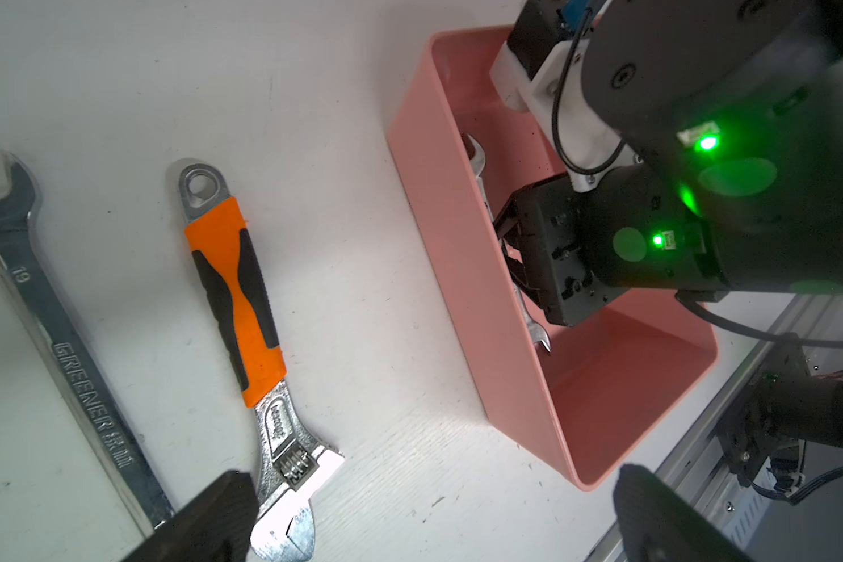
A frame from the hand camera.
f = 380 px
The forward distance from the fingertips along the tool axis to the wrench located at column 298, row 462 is 8 cm.
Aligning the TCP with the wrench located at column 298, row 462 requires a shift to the left.
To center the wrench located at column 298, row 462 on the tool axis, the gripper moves 7 cm left and 9 cm down.
